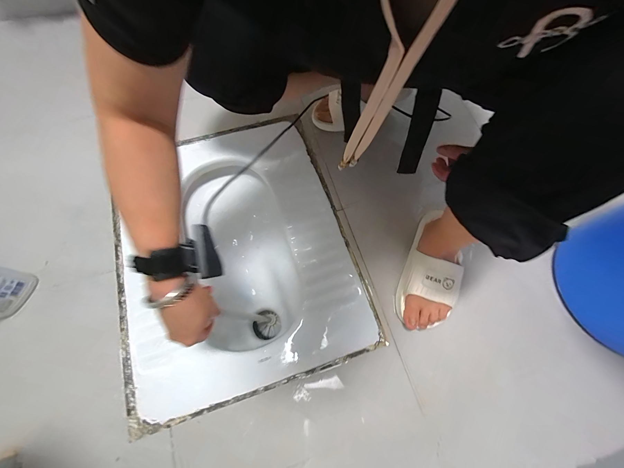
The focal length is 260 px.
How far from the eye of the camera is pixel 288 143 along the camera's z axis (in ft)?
2.041

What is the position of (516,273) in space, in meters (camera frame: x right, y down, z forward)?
(0.418, 0.080, 0.537)

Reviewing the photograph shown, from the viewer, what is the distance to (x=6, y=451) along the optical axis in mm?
396

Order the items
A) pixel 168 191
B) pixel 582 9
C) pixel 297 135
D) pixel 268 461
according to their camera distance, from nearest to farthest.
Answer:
pixel 582 9 < pixel 168 191 < pixel 268 461 < pixel 297 135

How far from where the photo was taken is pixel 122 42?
8.02 inches

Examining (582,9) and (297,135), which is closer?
(582,9)

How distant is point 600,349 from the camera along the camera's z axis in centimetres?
48.5

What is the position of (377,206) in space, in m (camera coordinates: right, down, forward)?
(0.142, -0.061, 0.574)

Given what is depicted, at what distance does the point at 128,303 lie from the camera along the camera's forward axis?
48.8cm

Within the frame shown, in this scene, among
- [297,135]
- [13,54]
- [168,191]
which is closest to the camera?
[168,191]

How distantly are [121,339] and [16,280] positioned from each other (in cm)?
20.3

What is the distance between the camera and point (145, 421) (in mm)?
430

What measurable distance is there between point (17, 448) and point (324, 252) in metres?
0.576

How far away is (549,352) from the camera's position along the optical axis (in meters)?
0.494

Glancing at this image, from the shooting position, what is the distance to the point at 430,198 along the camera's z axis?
1.844ft

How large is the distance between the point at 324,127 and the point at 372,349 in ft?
1.614

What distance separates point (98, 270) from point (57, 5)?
0.807 meters

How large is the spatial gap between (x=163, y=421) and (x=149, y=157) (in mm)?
423

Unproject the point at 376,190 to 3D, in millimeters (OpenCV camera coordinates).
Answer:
(143, -96, 581)

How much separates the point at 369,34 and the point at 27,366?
0.750 meters

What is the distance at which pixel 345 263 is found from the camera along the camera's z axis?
0.533 metres

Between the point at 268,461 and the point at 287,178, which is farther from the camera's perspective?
the point at 287,178

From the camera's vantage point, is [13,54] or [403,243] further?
[13,54]
